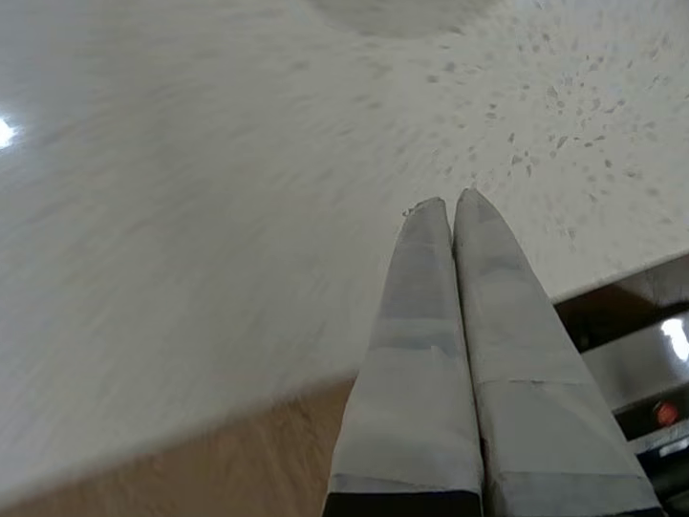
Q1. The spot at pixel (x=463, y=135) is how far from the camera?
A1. From where the picture was taken, the spot at pixel (x=463, y=135) is about 0.226 m away.

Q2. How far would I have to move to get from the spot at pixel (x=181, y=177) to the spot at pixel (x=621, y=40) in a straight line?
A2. Measured point to point, the spot at pixel (x=181, y=177) and the spot at pixel (x=621, y=40) are 0.171 m apart.

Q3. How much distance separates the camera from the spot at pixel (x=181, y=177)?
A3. In camera coordinates, the spot at pixel (x=181, y=177) has a depth of 0.231 m.

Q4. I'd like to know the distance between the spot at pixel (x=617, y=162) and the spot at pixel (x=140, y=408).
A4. The spot at pixel (x=617, y=162) and the spot at pixel (x=140, y=408) are 0.196 m apart.

